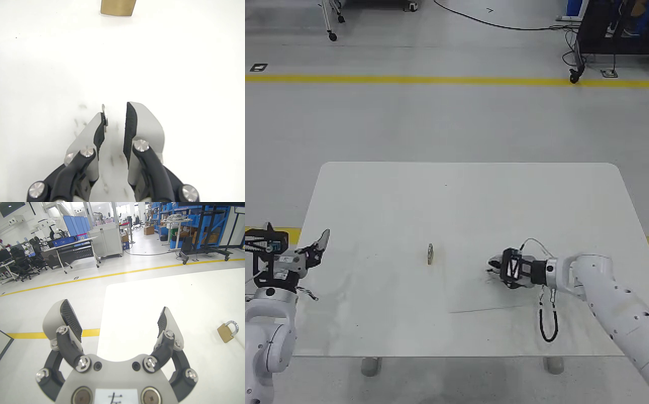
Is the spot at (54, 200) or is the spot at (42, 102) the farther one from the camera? the spot at (42, 102)
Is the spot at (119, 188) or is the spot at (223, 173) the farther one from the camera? the spot at (223, 173)
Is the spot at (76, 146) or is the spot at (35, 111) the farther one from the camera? the spot at (35, 111)
